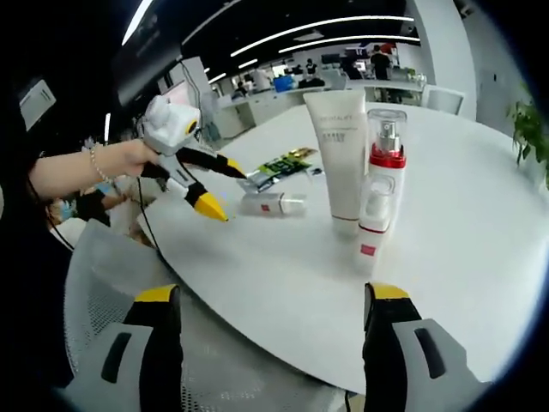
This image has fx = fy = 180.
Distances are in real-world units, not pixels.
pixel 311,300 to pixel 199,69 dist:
519.8 centimetres.
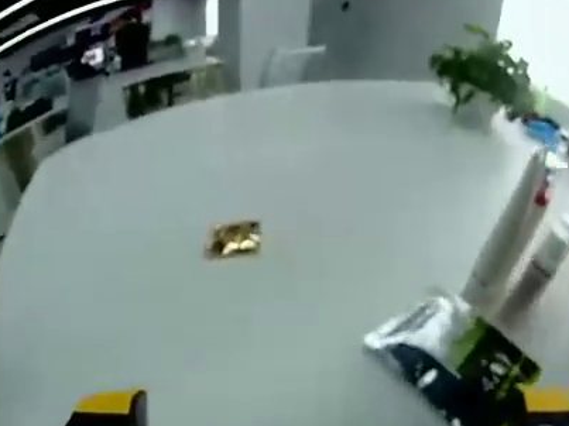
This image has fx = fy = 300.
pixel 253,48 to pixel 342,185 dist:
254.7 centimetres.
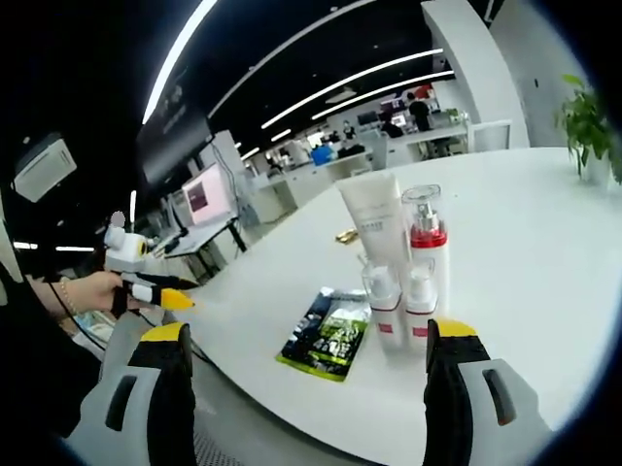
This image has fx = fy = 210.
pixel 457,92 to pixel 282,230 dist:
473.2 centimetres.
